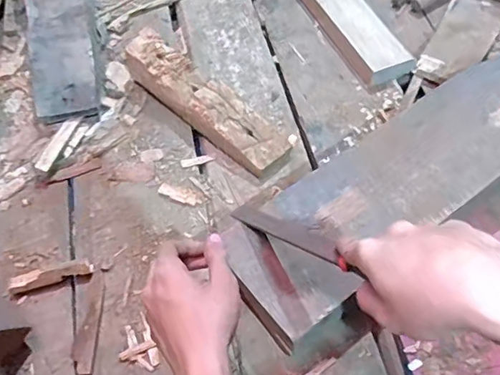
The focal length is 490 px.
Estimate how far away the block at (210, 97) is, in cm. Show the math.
Opposite edges: (130, 42), (277, 161)
Real span ≈ 28.1 cm
Apparent span = √((277 − 130)² + (161 − 42)²) = 189 px
Distance from the camera = focal length × real span / apparent span = 490 × 28.1 / 189 = 72.9 cm
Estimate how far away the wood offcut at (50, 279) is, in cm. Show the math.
Opposite edges: (7, 288), (93, 264)
Real span ≈ 11.1 cm
Apparent span = √((93 − 7)² + (288 − 264)²) = 89 px
Distance from the camera = focal length × real span / apparent span = 490 × 11.1 / 89 = 61.1 cm
